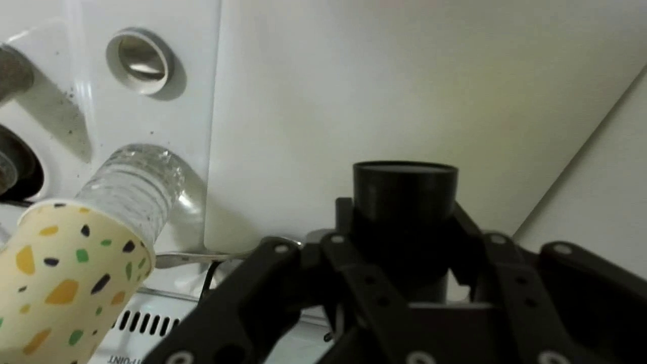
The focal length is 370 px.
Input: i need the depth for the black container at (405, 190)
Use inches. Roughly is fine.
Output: 5 in
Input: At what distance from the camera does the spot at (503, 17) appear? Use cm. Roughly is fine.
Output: 24 cm
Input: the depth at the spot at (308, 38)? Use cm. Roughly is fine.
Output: 25 cm
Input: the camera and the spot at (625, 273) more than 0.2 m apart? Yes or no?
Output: No
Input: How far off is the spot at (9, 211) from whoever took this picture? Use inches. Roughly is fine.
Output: 15 in
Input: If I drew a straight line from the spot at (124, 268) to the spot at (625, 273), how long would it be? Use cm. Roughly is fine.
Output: 25 cm
